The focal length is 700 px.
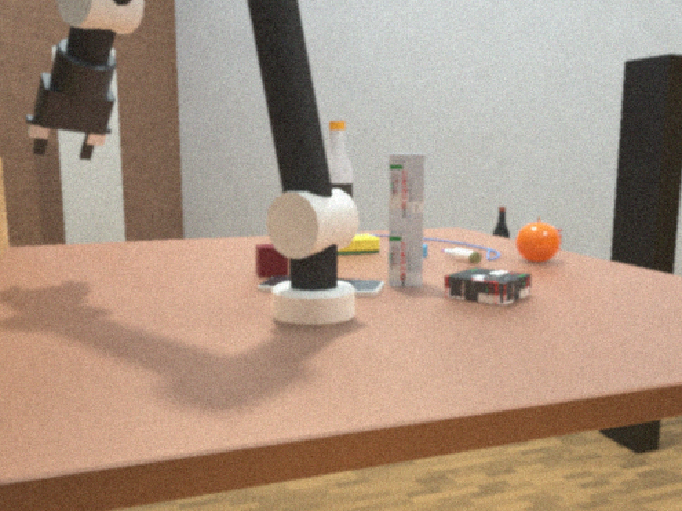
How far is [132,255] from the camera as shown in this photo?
119.9 centimetres

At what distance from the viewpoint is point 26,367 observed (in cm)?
59.3

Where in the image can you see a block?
(270,261)

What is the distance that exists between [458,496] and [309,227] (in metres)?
1.612

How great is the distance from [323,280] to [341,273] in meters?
0.297

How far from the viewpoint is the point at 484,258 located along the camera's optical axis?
117.3 centimetres

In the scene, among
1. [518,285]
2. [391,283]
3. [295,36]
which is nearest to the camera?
[295,36]

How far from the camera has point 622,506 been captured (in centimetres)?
202.5

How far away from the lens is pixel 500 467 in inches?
89.42

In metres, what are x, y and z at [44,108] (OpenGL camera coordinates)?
(-0.377, 0.188, -0.898)

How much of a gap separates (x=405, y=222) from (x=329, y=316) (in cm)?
24.1

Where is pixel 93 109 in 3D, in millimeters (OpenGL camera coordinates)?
(-326, 192, -928)

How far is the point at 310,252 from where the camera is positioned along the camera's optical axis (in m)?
0.714

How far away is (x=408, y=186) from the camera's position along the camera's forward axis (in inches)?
35.85

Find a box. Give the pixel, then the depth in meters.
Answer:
[405,219], 0.917 meters

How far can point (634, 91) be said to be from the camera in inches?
90.85

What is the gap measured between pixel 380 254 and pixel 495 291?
1.344ft

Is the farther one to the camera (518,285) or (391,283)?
(391,283)
